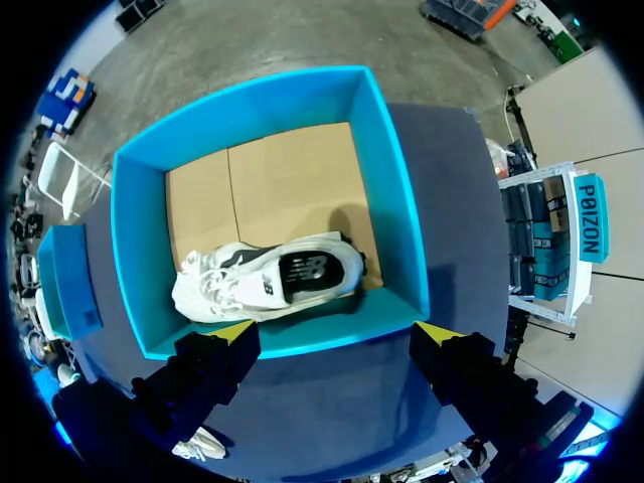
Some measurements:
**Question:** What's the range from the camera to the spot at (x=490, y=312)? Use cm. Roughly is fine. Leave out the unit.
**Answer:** 37

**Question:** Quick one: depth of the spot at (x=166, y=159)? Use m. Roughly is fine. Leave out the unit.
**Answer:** 0.25

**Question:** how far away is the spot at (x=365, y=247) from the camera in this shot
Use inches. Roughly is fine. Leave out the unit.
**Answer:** 13

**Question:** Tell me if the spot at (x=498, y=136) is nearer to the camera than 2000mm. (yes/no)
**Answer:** yes

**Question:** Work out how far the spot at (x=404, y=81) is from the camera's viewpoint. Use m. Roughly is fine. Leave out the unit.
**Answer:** 1.07

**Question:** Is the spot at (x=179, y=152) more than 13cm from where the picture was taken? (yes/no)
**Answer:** yes

